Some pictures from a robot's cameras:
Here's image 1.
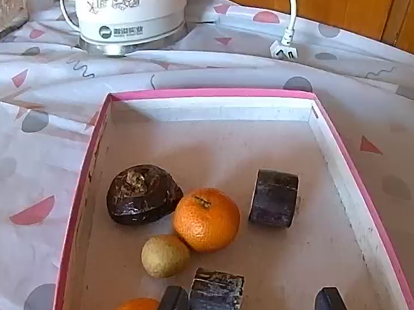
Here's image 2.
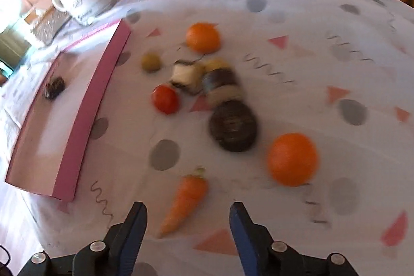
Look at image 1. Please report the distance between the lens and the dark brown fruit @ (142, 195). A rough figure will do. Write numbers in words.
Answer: Twenty-one centimetres
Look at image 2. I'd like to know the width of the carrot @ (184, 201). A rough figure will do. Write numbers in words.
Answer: Two centimetres
